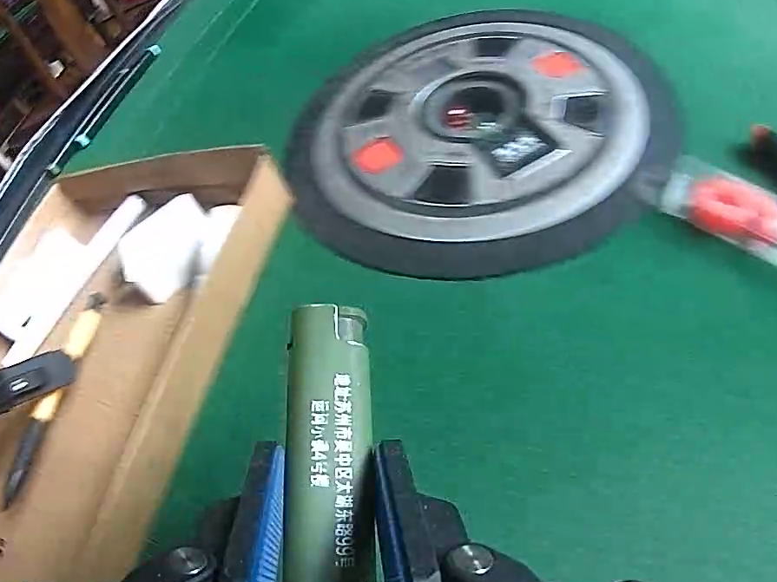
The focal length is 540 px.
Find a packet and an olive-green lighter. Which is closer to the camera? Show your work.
Packet: at (760, 228), depth ~ 16.8 cm
Olive-green lighter: at (330, 462), depth ~ 10.9 cm
Comparison: 10.9 < 16.8
Closer: olive-green lighter
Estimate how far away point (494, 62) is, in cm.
29.4
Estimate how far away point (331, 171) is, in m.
0.296
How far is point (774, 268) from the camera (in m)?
0.167
